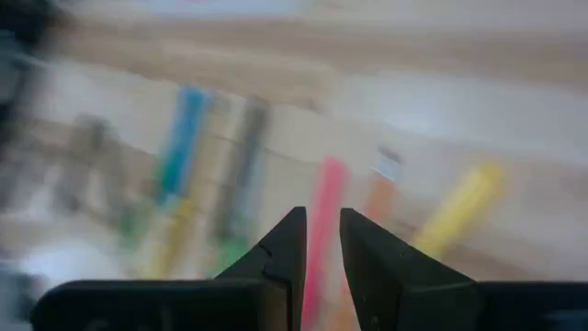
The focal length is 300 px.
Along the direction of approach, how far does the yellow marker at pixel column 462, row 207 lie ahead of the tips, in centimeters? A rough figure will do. Still 8 centimeters.
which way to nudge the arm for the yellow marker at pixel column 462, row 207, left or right Right.
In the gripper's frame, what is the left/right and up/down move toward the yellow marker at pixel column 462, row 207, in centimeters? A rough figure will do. Shift 10 centimeters right and 4 centimeters down.
